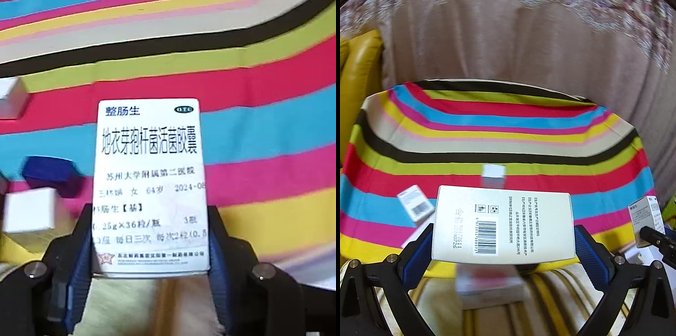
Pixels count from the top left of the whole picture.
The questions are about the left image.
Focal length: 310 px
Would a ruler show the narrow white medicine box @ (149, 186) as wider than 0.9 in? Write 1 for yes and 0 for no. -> 1
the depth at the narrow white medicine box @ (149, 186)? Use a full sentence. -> Relative to the camera, the narrow white medicine box @ (149, 186) sits at a depth of 10.6 cm.
